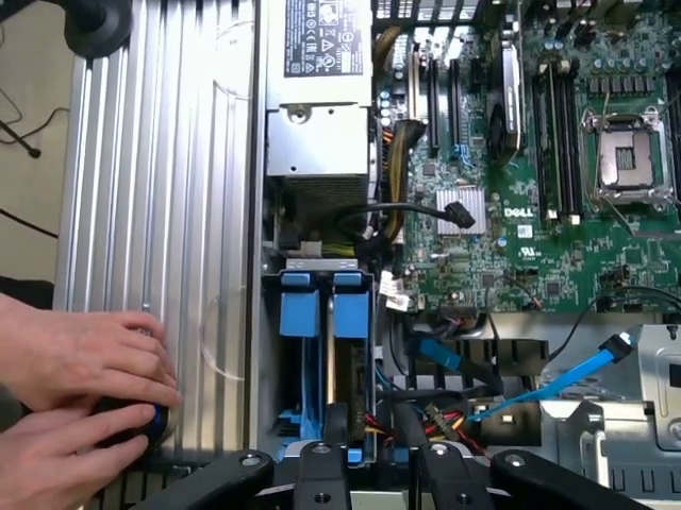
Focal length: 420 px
How far back from the lens is the spot at <330, 285>? Report lengths in mm. A rough figure will do. Digits only.
Answer: 273
The spot at <208, 89> further away than the spot at <363, 410>?
Answer: yes
What's the range from the camera to the spot at <605, 177>? Report lengths in mm. A rough figure will do. Digits only.
Answer: 393
